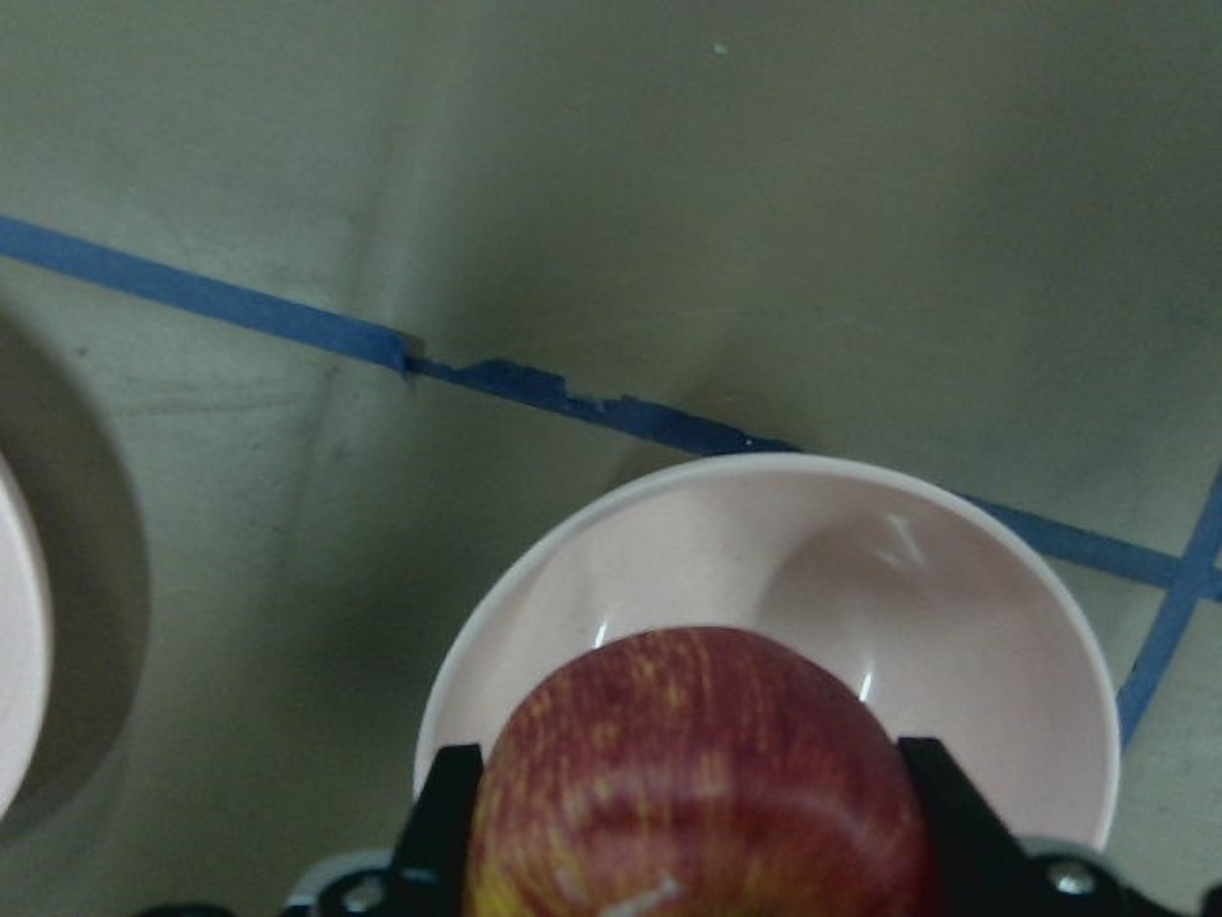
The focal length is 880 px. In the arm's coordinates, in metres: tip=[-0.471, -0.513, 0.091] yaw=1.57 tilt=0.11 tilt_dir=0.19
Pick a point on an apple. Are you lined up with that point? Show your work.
Apple: pixel (690, 772)
Going straight down, the gripper lands at: (654, 602)
Gap right in the picture ≈ -0.003 m
Gap up in the picture ≈ 0.025 m, ignoring height (the point only appears below the landing spot because of the viewpoint)
Picture right, in the arm's axes = (cos(yaw), sin(yaw)) = (cos(1.57), sin(1.57)) = (0.001, 1.000)
Picture up, in the arm's axes = (-sin(yaw), cos(yaw)) = (-1.000, 0.001)
Move = gap right × picture right + gap up × picture up = -0.003 × (0.001, 1.000) + 0.025 × (-1.000, 0.001) = (-0.025, -0.003) m
New position = tip + move = (-0.471, -0.513) + (-0.025, -0.003) = (-0.496, -0.516) m
Length of the move = √((-0.025)² + (-0.003)²) = 0.025 m
Lined up (within 0.02 m)? 0.025 ≥ 0.02, so no
